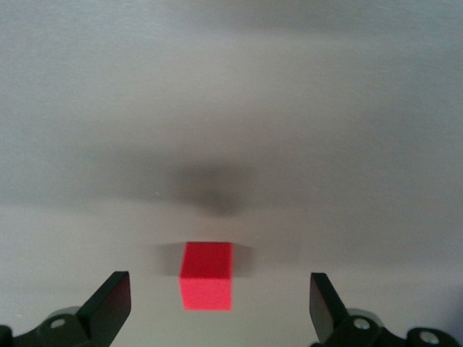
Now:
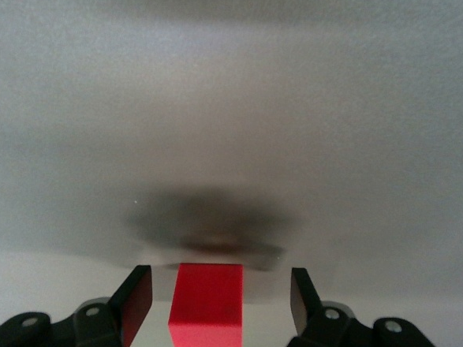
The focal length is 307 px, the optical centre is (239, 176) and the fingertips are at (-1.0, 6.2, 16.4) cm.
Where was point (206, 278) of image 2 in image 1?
[205, 249]
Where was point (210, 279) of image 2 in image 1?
[208, 249]
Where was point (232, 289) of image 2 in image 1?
[224, 258]
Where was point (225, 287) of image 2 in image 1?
[218, 255]
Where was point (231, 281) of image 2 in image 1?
[223, 253]
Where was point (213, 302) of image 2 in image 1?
[210, 264]
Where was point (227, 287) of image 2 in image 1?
[220, 255]
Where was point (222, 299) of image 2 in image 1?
[217, 262]
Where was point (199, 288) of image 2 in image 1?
[200, 255]
